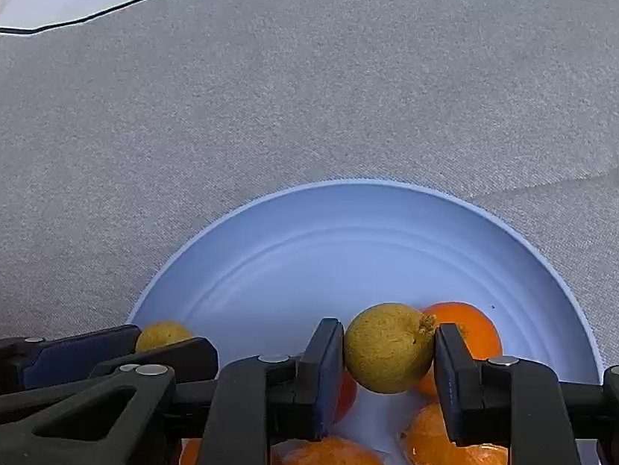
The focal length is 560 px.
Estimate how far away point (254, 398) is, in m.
0.08
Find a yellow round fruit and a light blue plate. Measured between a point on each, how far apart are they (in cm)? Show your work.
Yellow round fruit: at (388, 338), depth ~ 13.2 cm
Light blue plate: at (302, 254), depth ~ 24.6 cm
Gap in the image plane ~ 4.0 cm
Depth gap = 24.6 - 13.2 = 11.4 cm
Total distance = sqrt(gap in the image plane**2 + depth gap**2) = sqrt(4.0**2 + 11.4**2) = 12.1 cm
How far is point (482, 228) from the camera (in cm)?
23.1
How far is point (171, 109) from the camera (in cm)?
30.9
